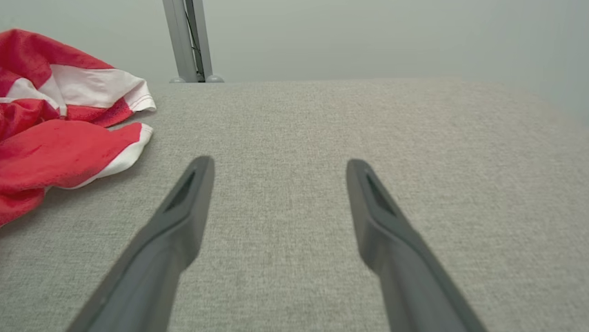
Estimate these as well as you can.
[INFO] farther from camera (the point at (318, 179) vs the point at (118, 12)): the point at (118, 12)
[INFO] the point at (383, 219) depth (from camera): 8.3 centimeters
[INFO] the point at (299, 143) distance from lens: 27.8 centimeters
